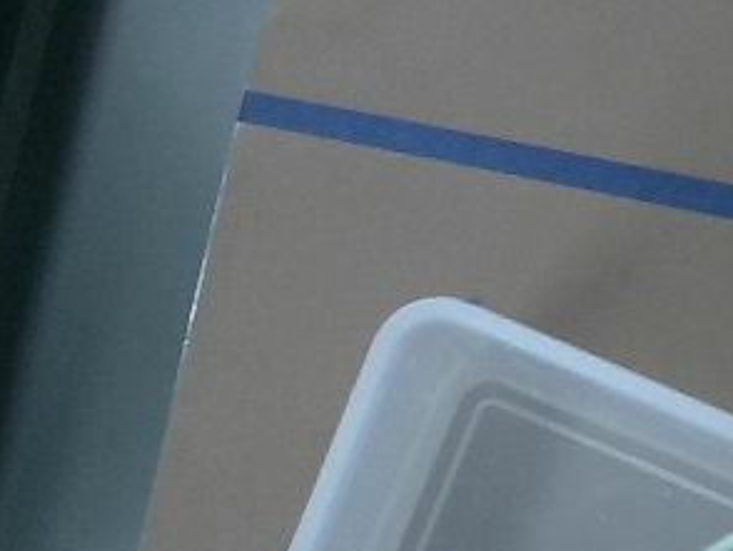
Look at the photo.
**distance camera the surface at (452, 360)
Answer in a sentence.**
The surface at (452, 360) sits about 31.8 centimetres away.

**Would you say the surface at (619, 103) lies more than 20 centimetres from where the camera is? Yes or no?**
yes

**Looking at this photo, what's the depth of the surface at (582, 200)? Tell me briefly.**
Maybe 32.9 centimetres.

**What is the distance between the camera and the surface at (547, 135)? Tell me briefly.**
Approximately 33.4 centimetres.

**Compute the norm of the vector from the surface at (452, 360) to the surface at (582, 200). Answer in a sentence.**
They're about 6.0 centimetres apart.

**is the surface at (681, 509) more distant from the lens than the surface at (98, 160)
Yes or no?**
no

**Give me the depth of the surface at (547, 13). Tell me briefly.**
Maybe 33.9 centimetres.

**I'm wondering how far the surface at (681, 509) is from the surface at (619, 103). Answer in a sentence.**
It comes to 11.6 centimetres.

